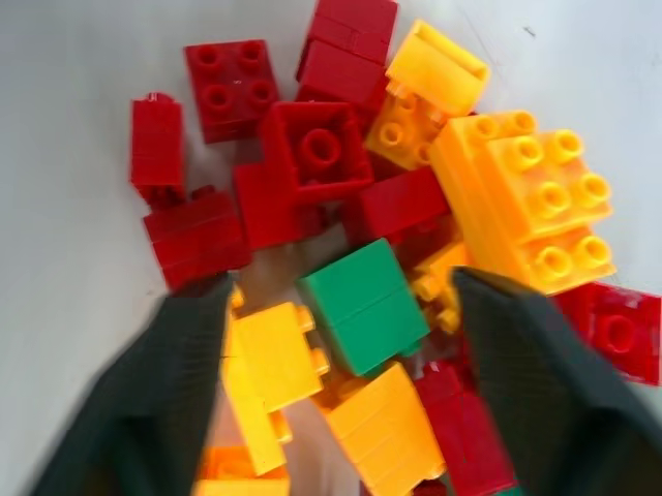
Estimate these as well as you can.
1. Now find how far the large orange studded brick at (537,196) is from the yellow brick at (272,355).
Around 3.5 inches.
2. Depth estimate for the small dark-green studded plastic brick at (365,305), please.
Around 5.0 inches.
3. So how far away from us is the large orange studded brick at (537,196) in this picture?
Around 4.6 inches.
